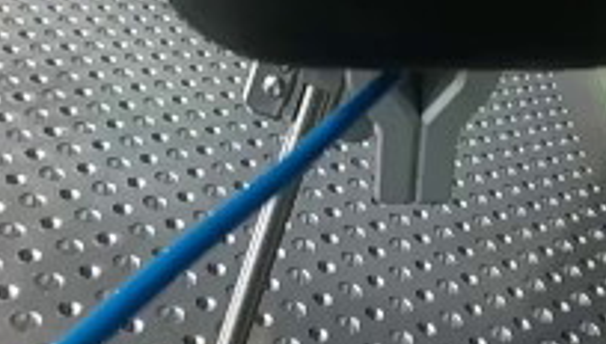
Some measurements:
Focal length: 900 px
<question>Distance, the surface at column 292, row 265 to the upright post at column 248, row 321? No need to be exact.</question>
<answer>Roughly 0.10 meters.</answer>
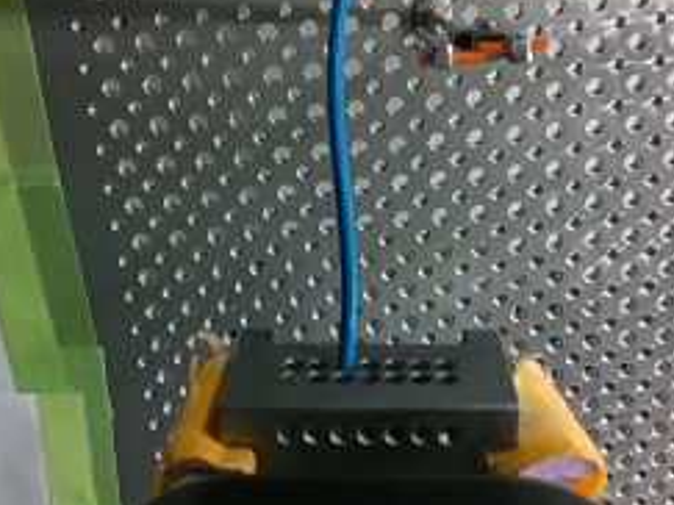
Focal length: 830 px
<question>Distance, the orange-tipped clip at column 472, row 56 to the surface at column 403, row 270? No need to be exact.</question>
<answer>Roughly 0.20 meters.</answer>
